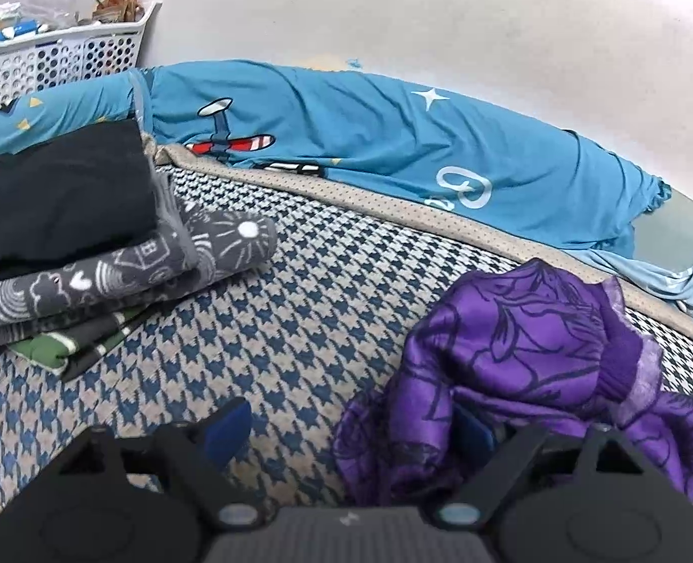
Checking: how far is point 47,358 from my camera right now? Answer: Point 47,358 sits about 0.187 metres away.
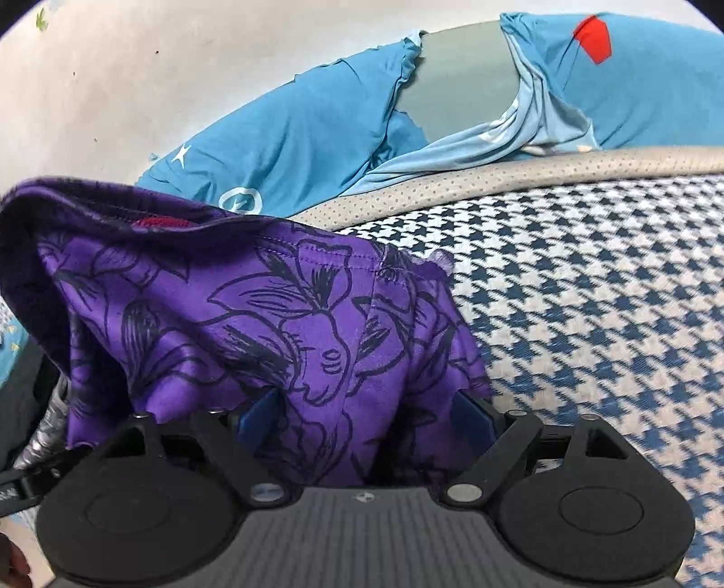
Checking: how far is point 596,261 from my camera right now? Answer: Point 596,261 sits about 0.196 metres away.
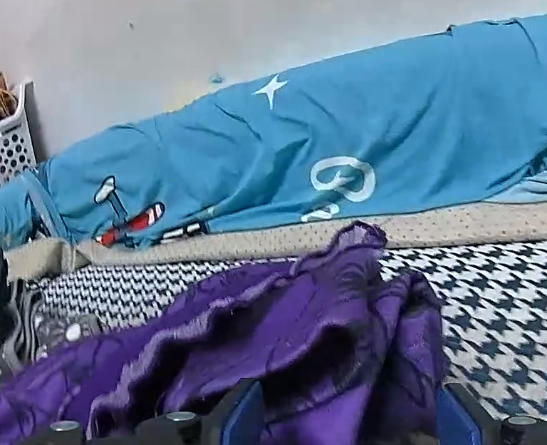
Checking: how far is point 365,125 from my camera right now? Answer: Point 365,125 sits about 0.499 metres away.
